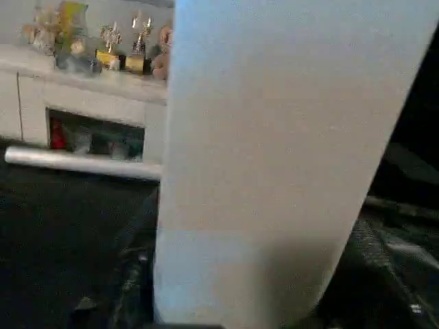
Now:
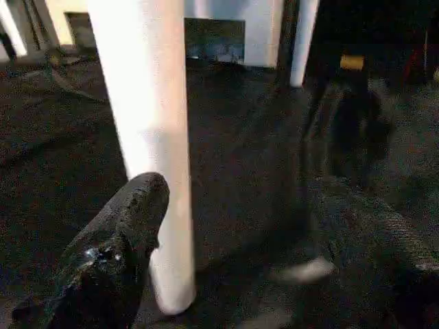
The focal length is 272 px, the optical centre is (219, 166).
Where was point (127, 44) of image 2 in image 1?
moved
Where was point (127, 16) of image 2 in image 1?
moved
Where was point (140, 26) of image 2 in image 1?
moved
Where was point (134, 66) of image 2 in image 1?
moved
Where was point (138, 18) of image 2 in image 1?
moved
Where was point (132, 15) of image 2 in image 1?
moved
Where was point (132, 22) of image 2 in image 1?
moved
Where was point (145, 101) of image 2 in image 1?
moved
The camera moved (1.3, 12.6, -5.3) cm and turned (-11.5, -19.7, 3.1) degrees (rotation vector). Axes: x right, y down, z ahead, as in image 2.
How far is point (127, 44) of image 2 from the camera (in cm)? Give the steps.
In image 1: it moved, so can't triangulate
Estimated depth ≈ 9.8 cm
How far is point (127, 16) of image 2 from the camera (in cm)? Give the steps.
In image 1: it moved, so can't triangulate
Estimated depth ≈ 9.5 cm
